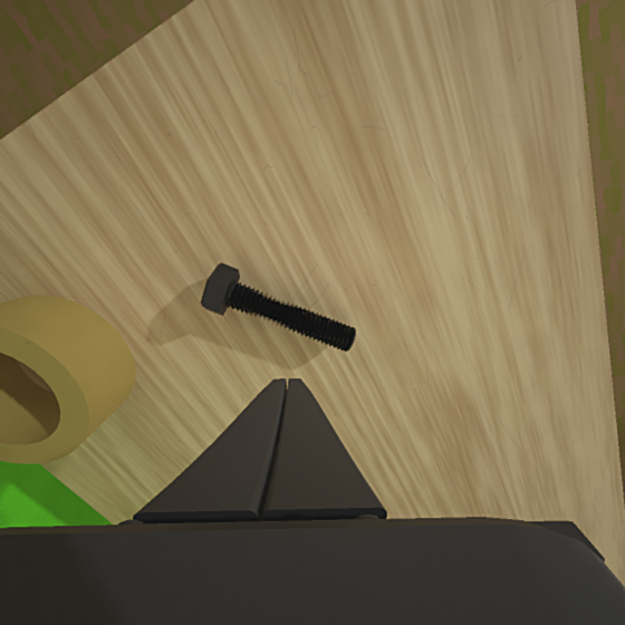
What's the distance to the bolt @ (287, 315) from the camera position? Measure in millimeters. Roughly is fine. Reply in plain English. In camera coordinates, the bolt @ (287, 315) has a depth of 174 mm.
does the camera sit more than 100 mm from the spot at pixel (27, 309)
(Y/N) Y
How far off is the spot at pixel (276, 260) from whoever took this picture? Measure in millimeters. Roughly is fine. Reply in plain English. Along the camera's viewing axis, the spot at pixel (276, 260) is 182 mm out.
Where along the depth axis is the spot at pixel (320, 301), counting from the camera? Measure in millimeters. Roughly is fine. Reply in plain English. The spot at pixel (320, 301) lies at roughly 193 mm from the camera.
Is the spot at pixel (280, 410) or the spot at pixel (153, 135) the nearer one? Reply in plain English. In the depth comparison of the spot at pixel (280, 410) and the spot at pixel (153, 135), the closer one is the spot at pixel (280, 410).
At what distance from the camera does the spot at pixel (200, 127) appear? Measure in millimeters. Roughly is fine. Reply in plain English. From the viewpoint of this photo, the spot at pixel (200, 127) is 154 mm away.
What is the depth value of the spot at pixel (170, 84)? Measure in millimeters. Roughly is fine. Reply in plain English. From the viewpoint of this photo, the spot at pixel (170, 84) is 146 mm away.
